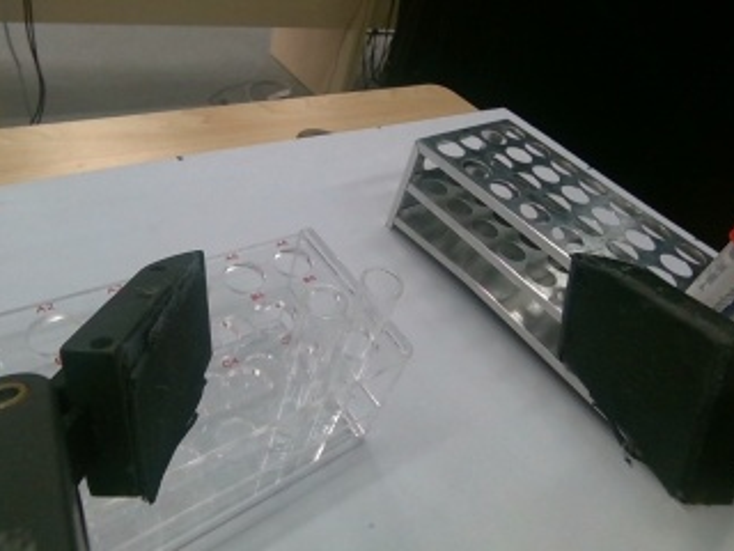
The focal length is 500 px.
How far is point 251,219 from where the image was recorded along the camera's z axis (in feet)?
1.113

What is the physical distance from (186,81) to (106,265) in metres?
1.823

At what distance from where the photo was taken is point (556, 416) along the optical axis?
28.8 cm

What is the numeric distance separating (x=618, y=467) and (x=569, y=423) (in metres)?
0.031

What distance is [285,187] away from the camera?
14.76 inches

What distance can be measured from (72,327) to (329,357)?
0.091 m

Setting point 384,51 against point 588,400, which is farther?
point 384,51

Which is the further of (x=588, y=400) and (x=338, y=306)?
(x=588, y=400)

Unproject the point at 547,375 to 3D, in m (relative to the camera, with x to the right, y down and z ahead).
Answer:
(0.108, 0.060, 0.308)

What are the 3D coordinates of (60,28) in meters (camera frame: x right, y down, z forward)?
(-1.234, -0.995, 1.915)

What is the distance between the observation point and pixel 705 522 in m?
0.265

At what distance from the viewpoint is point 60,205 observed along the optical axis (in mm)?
300

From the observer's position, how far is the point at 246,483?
0.212m

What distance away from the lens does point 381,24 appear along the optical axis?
5.687ft

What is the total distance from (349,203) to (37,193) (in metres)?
0.211

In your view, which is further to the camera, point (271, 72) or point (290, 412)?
point (271, 72)

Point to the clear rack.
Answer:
(285, 334)

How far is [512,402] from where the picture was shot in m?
0.286
